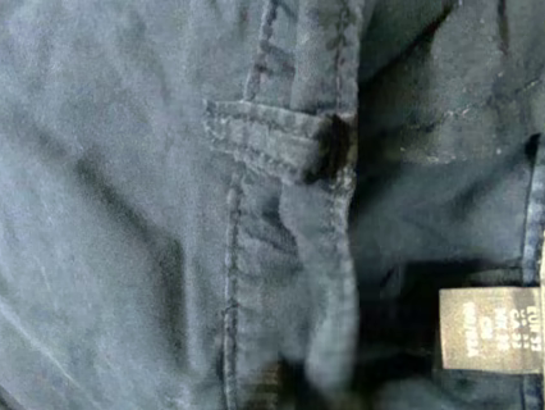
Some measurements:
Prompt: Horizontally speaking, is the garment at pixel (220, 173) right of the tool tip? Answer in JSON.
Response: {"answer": false}

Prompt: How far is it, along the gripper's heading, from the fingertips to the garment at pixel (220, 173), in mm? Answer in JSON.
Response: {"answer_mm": 42}

